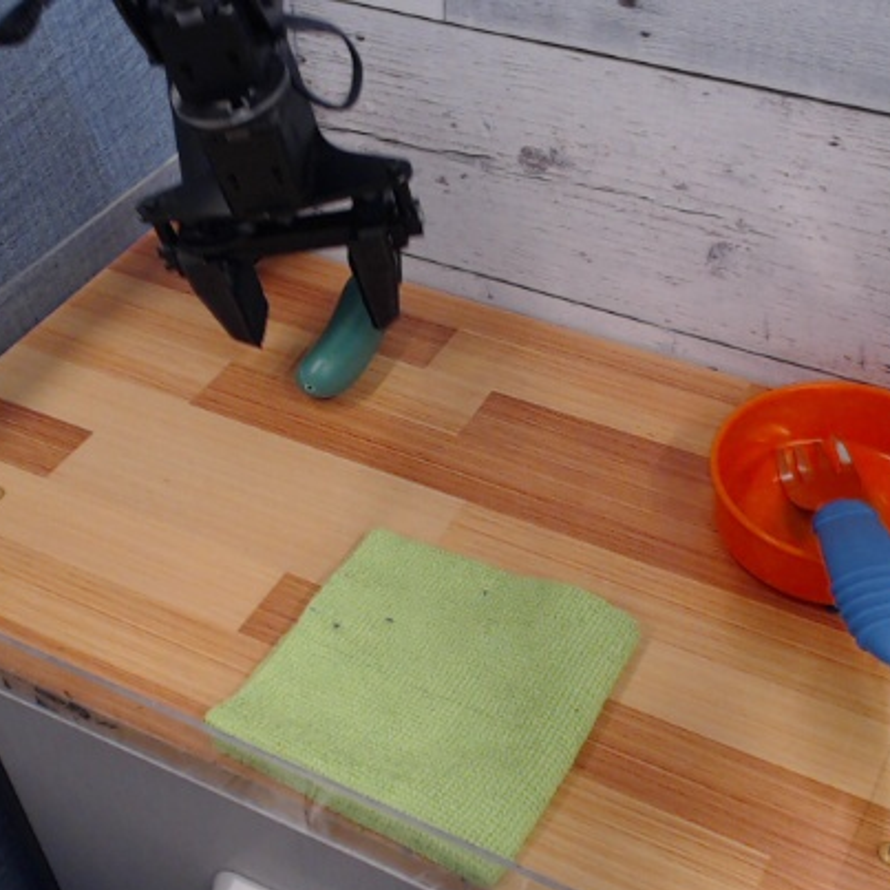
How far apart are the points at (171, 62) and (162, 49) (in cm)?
0.5
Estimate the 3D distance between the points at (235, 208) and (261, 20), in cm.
7.2
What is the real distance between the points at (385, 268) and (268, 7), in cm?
10.4
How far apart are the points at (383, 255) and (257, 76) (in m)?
0.08
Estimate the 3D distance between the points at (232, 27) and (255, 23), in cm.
1.5
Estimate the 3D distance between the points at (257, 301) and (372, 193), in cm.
7.7
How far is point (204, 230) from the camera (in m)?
0.49
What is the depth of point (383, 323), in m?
0.52
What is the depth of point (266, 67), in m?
0.44
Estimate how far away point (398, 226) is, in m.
0.49
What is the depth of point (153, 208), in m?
0.49
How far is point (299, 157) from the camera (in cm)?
47.1
